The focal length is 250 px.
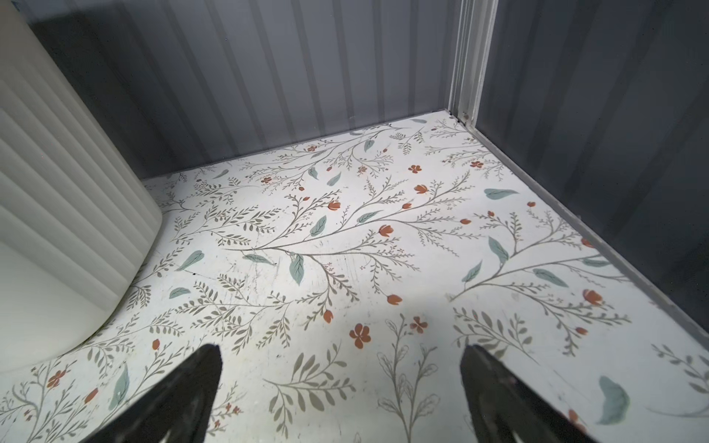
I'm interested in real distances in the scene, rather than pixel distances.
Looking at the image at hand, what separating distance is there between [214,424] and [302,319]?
0.277ft

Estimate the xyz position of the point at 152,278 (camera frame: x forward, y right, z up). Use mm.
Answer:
(272, -207, -63)

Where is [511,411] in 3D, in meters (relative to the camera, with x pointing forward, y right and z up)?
(0.068, 0.047, -0.050)

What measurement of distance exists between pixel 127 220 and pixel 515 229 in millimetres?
399

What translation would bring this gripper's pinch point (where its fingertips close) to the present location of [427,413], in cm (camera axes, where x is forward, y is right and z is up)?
(5.9, 5.4, -6.4)

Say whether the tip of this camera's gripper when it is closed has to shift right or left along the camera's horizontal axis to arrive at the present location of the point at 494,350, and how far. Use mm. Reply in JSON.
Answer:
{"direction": "right", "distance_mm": 106}

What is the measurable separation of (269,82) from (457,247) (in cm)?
36.5

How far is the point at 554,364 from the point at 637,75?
0.232 meters

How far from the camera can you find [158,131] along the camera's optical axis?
16.91 inches

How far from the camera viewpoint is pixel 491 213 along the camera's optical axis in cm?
25.2

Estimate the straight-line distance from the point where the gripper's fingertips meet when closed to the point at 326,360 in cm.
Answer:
10.4

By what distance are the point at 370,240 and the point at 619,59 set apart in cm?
26.4

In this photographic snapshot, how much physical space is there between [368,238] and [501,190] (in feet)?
0.511

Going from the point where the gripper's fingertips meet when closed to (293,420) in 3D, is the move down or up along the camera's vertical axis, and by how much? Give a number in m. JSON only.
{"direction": "down", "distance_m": 0.075}

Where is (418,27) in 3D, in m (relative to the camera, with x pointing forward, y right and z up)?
(0.377, 0.116, 0.270)

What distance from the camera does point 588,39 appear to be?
237 millimetres

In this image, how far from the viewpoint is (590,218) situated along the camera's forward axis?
0.270 m

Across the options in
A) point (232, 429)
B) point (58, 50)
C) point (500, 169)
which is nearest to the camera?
point (232, 429)

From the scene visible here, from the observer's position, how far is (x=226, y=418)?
17.1 centimetres

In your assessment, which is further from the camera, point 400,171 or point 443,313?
point 400,171

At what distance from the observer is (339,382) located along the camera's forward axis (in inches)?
6.84

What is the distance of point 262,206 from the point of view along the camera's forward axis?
327 millimetres

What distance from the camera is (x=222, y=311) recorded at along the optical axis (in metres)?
0.229

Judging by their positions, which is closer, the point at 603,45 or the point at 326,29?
the point at 603,45

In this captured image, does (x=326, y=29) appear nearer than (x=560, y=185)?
No

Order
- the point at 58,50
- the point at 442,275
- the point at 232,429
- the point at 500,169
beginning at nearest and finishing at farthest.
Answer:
the point at 232,429, the point at 442,275, the point at 500,169, the point at 58,50

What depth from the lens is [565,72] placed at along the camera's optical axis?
0.867 feet
